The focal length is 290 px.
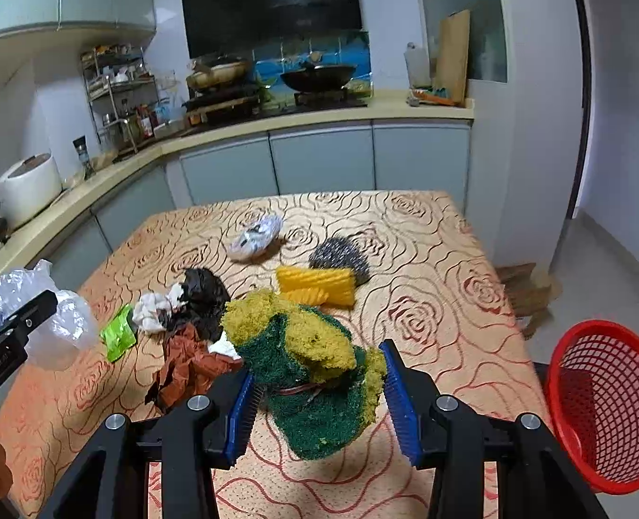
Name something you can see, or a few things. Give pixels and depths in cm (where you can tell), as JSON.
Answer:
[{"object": "yellow ridged sponge", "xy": [316, 281], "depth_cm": 27.4}, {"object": "white printed wrapper", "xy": [254, 241], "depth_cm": 36.4}, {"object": "black crumpled scrap", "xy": [202, 293], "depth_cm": 25.2}, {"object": "rose-patterned tablecloth", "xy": [421, 307], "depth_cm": 28.2}, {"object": "red mesh basket", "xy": [610, 407]}, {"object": "steel wool ball", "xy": [340, 255], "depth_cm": 30.9}]

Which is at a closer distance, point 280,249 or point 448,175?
point 280,249

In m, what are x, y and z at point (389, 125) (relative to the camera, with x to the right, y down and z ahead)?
(0.243, -0.475, 0.932)

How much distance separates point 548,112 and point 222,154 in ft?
3.70

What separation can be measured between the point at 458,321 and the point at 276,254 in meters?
0.25

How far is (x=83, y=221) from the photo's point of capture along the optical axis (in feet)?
1.93

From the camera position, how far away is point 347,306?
298 millimetres

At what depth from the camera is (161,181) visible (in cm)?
99.9

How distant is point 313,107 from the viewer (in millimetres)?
1026

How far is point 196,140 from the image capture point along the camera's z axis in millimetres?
960

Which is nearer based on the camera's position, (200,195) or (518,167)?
(518,167)

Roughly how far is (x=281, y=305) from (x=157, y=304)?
0.825 ft

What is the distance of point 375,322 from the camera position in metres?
0.27

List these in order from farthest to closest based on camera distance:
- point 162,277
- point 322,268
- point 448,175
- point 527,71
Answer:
point 448,175
point 527,71
point 162,277
point 322,268

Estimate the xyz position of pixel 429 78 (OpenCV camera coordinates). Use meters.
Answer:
(0.531, -0.899, 1.157)

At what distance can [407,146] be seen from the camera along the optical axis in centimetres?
96.9

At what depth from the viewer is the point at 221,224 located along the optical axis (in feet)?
1.65

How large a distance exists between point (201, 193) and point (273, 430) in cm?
106.9
